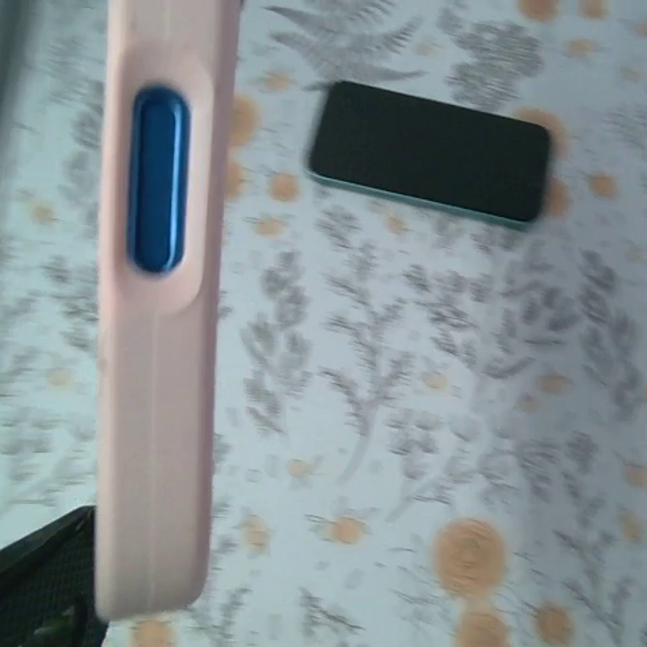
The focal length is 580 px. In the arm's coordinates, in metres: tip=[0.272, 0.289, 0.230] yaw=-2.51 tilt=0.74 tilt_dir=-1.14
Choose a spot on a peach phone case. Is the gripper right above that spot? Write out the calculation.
Peach phone case: pixel (174, 37)
Spot straight below the gripper: (333, 507)
Offset right in the image ≈ -0.032 m
Offset up in the image ≈ 0.053 m
Image right, in the arm's axes = (cos(yaw), sin(yaw)) = (cos(-2.51), sin(-2.51)) = (-0.807, -0.590)
Image up, in the arm's axes = (-sin(yaw), cos(yaw)) = (0.590, -0.807)
Move = offset right · image right + offset up · image up = -0.032 · (-0.807, -0.590) + 0.053 · (0.590, -0.807) = (0.057, -0.024) m
Target = tip + move = (0.272, 0.289) + (0.057, -0.024) = (0.329, 0.265) m
Length of the move = √(0.057² + (-0.024)²) = 0.062 m
Lined up (within 0.02 m)? 0.062 ≥ 0.02, so no
